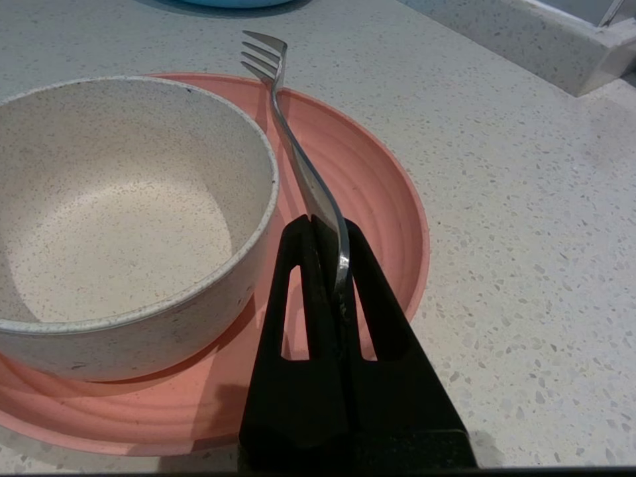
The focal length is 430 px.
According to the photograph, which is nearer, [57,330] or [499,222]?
[57,330]

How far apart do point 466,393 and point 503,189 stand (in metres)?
0.129

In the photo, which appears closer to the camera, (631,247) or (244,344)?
(244,344)

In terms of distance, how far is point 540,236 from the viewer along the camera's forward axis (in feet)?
0.732

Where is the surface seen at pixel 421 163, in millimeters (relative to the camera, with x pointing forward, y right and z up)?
(251, 58, 43)

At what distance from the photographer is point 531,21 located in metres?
0.342

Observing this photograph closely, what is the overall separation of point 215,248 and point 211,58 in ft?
0.594

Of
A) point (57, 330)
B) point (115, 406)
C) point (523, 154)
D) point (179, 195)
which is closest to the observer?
point (57, 330)

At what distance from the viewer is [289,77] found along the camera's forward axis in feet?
0.976

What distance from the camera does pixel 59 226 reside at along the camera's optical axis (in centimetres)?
17.4

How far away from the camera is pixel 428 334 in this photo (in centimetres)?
17.5

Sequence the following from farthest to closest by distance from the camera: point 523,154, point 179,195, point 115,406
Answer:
1. point 523,154
2. point 179,195
3. point 115,406

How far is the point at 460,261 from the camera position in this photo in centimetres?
20.2

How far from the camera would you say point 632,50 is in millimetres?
343

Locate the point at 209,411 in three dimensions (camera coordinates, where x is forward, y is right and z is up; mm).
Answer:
(139, -36, -57)

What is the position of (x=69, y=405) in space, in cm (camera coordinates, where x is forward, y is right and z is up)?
(13.1, -7.9, -5.3)

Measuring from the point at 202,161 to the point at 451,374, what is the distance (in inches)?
5.20

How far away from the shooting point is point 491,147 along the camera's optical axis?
27.2 centimetres

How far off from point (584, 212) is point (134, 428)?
240 millimetres

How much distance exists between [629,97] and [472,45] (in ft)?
0.402

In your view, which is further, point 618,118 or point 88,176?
point 618,118

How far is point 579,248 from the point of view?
0.221 metres

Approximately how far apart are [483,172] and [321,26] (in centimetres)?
19.3
